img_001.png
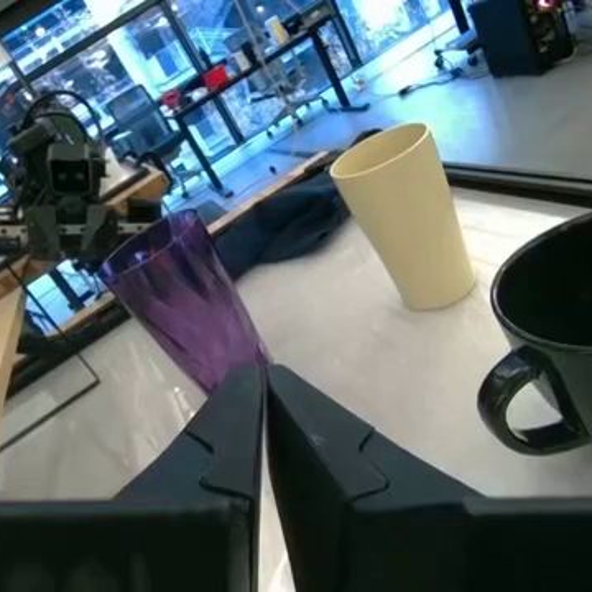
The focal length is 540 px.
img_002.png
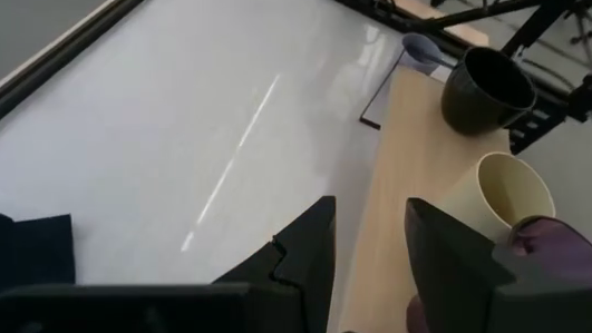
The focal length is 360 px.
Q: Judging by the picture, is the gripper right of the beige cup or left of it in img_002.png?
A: left
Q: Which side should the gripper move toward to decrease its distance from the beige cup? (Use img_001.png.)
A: right
